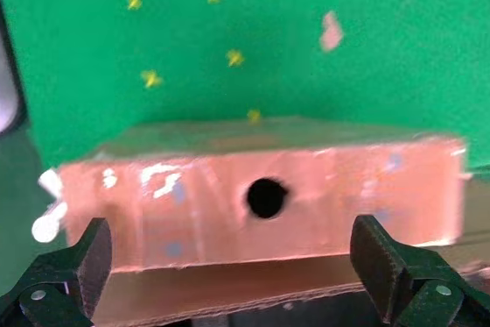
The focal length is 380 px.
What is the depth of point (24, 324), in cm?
9.6
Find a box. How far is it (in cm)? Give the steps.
Pixel: (220, 192)
Opposite edges: (68, 203), (461, 173)
Apparent size = √((461 − 68)² + (203 − 173)²) = 394 px
Real size ≈ 17.7 cm
Depth = focal length × real size / apparent size = 380 × 17.7 / 394 = 17.1 cm
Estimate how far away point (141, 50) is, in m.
0.371
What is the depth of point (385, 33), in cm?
36.4
